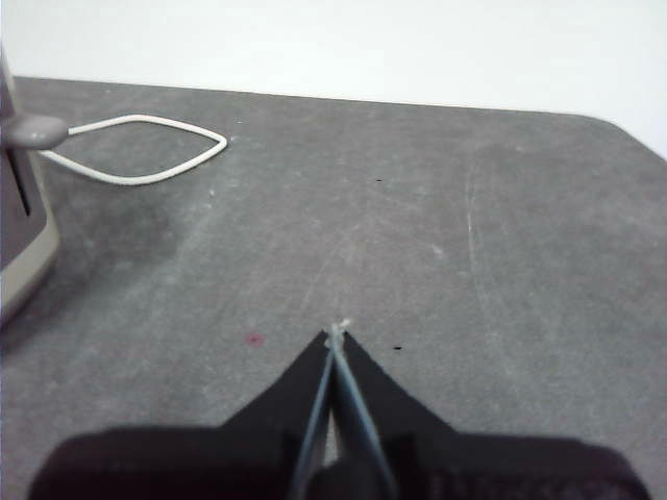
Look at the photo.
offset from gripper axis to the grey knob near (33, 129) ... left by 6.9 inches and up by 1.5 inches
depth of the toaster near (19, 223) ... 10.6 inches
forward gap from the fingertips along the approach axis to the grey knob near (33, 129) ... 6.4 inches
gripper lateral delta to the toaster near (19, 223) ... left by 7.3 inches
